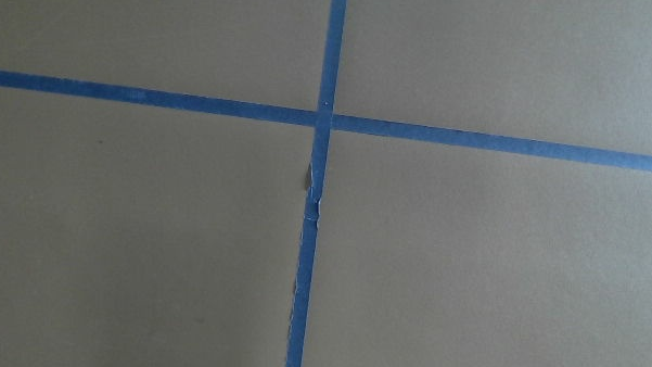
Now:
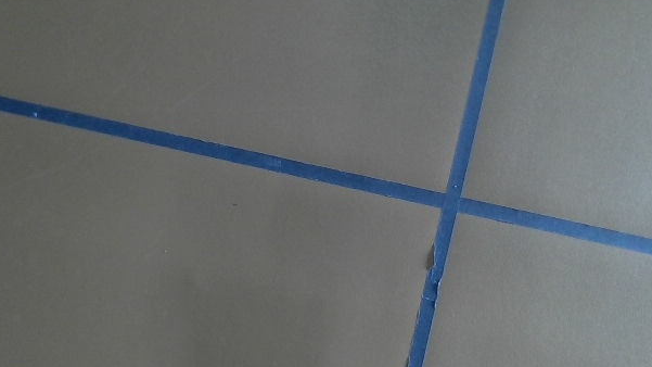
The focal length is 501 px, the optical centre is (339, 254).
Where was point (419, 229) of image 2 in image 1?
[294, 150]
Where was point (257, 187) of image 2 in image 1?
[122, 121]
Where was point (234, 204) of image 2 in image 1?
[100, 142]
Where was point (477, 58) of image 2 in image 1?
out of view
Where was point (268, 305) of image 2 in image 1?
[147, 242]
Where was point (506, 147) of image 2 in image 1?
[372, 59]
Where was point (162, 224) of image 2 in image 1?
[24, 169]
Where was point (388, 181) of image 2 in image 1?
[258, 104]
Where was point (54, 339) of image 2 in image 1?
out of view
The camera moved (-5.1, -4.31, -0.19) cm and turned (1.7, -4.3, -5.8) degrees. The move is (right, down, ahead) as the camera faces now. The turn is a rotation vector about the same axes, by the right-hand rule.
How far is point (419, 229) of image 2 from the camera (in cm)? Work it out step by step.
Same point in image 1: (294, 150)
Lens distortion: small
With the camera's turn undone = (294, 150) rotated by (-1.7, 4.3, 5.8) degrees = (342, 164)
Shift in x = 342 - 419 = -77 px
Pixels from centre = 342 - 339 = 3 px
Depth = (focal length × move right - pixels from centre × move ahead) / shift = (501 × (-5.1) - 3 × (-0.19)) / (-77) = (-2555.1 - (-0.57)) / (-77) = -2554.53 / (-77) = 33.2 cm
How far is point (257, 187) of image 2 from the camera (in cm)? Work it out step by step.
Same point in image 1: (122, 121)
Lens distortion: small
With the camera's turn undone = (122, 121) rotated by (-1.7, 4.3, 5.8) degrees = (180, 122)
Shift in x = 180 - 257 = -77 px
Pixels from centre = 180 - 339 = -159 px
Depth = (focal length × move right - pixels from centre × move ahead) / shift = (501 × (-5.1) - (-159) × (-0.19)) / (-77) = (-2555.1 - 30.21) / (-77) = -2585.31 / (-77) = 33.6 cm
